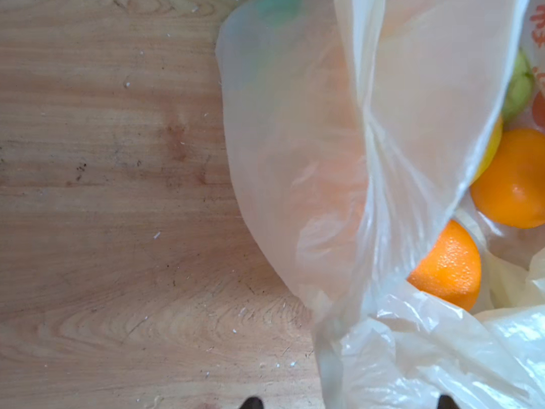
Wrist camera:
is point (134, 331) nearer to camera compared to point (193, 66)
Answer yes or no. Yes.
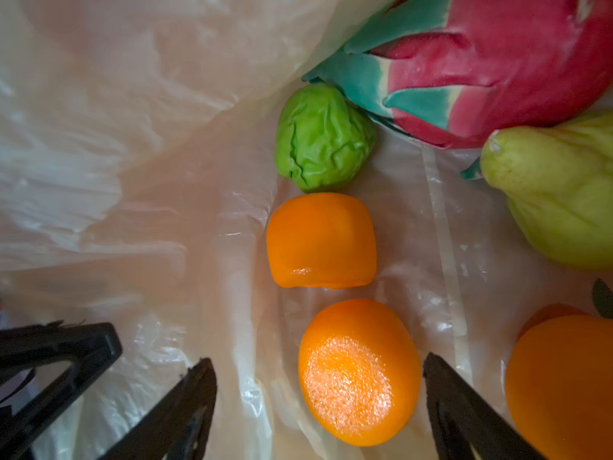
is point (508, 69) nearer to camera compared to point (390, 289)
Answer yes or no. Yes.
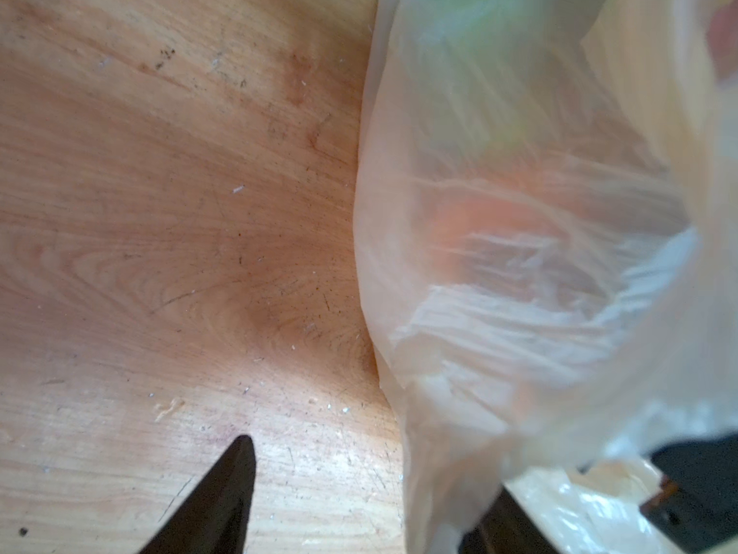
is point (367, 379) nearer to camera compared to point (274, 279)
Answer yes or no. No.
